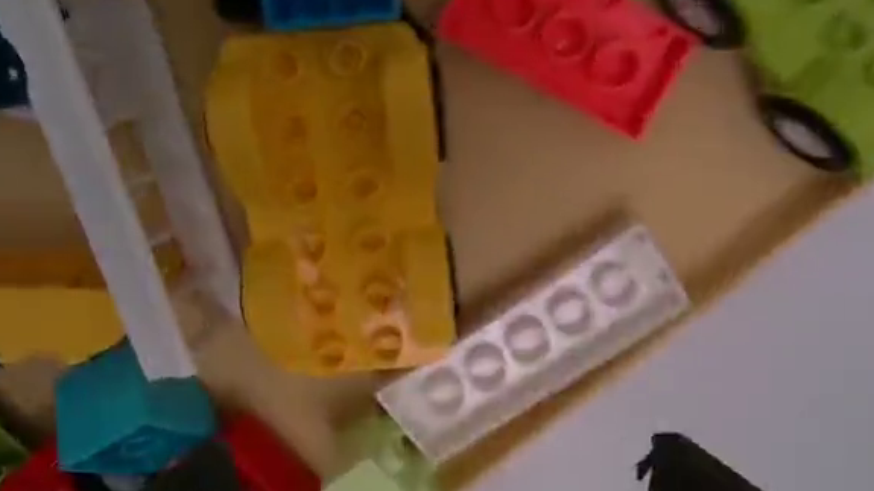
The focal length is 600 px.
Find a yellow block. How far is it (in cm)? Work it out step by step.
Position in the image: (319, 117)
Edges: (312, 32), (344, 371)
Apparent size = sqrt((344 - 312)**2 + (371 - 32)**2) = 341 px
Physical size ~ 9.2 cm
Depth = focal length * physical size / apparent size = 600 * 9.2 / 341 = 16.2 cm
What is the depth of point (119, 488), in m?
0.181
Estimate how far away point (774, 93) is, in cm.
16.3
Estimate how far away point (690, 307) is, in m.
0.188
